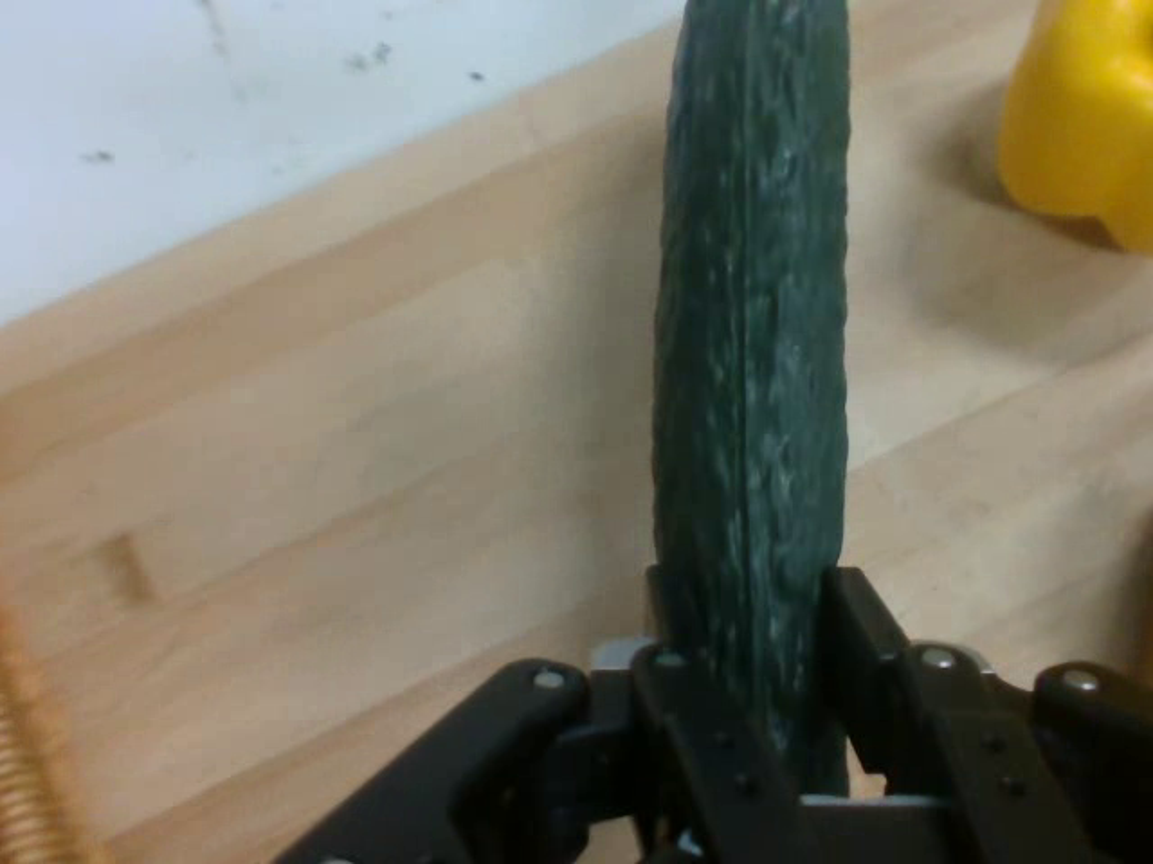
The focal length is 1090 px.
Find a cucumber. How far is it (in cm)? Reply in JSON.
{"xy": [753, 342], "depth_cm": 17.1}
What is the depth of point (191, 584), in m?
0.273
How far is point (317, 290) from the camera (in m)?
0.293
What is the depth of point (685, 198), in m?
0.183
